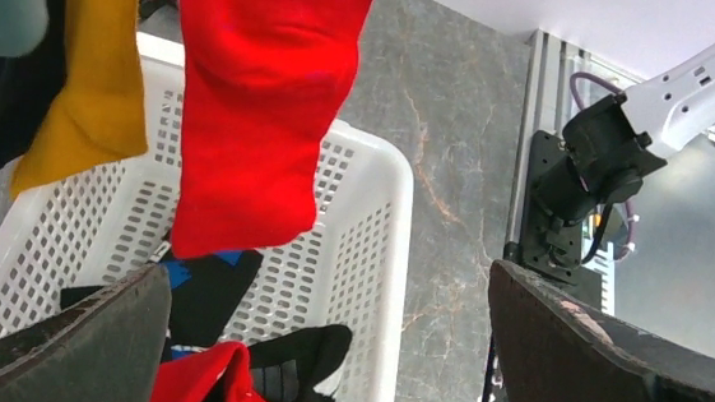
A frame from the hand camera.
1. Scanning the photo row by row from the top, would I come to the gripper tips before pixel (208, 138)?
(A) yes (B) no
(B) no
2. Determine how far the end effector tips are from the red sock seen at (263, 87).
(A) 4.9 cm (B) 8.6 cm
(B) 8.6 cm
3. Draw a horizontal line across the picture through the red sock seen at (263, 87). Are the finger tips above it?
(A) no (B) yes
(A) no
